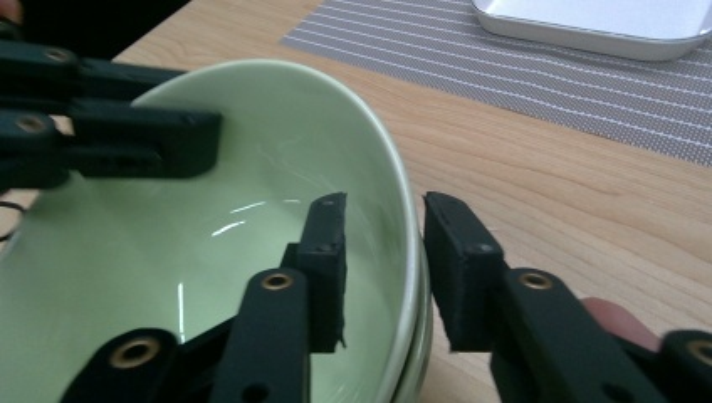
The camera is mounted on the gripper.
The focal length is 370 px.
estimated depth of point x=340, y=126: 9.9 cm
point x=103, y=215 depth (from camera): 11.5 cm
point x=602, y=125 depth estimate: 20.7 cm
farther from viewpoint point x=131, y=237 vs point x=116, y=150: Point x=131, y=237
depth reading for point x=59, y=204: 10.2 cm
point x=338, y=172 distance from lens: 11.7 cm
